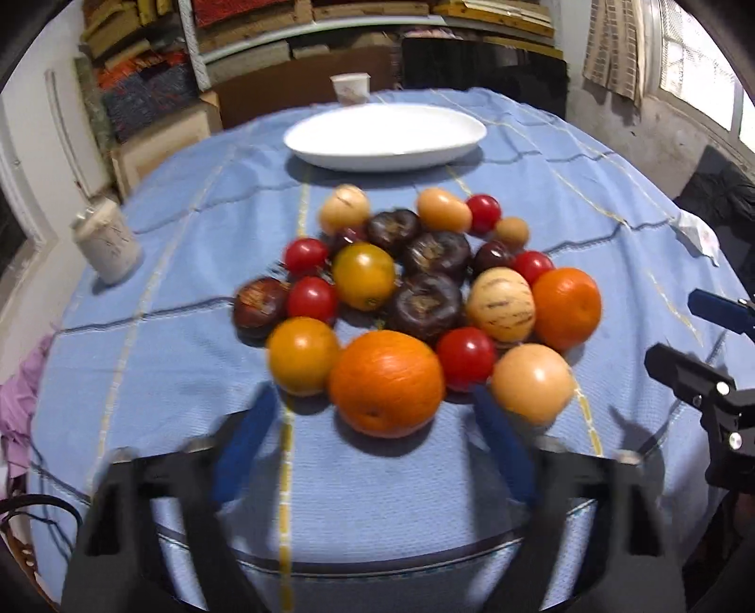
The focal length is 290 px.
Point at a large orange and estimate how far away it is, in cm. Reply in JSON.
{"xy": [387, 383], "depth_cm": 10.2}
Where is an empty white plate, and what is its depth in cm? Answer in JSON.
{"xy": [385, 135], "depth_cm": 36.1}
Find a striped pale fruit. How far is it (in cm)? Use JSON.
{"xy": [500, 304], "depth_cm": 13.0}
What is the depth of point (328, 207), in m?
0.20
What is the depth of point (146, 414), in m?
0.14
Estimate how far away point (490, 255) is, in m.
0.16
